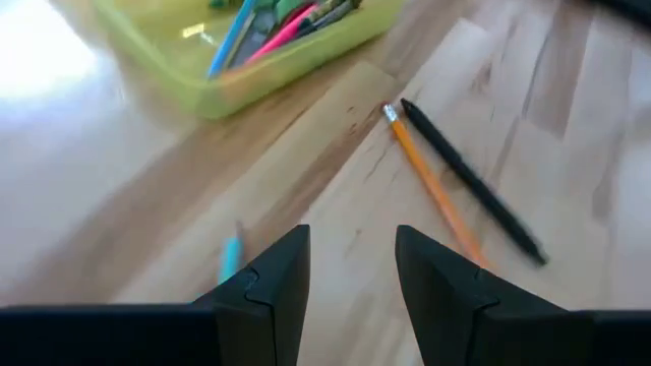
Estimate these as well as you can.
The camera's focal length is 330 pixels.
Query: Looking at the image, how far left or right of the fingertips is the orange pencil @ (437,188)? I need it in centimetres.
Result: right by 6.2
Query: Looking at the image, how far left or right of the fingertips is the black pen @ (473,183)? I need it in centimetres.
Result: right by 8.7
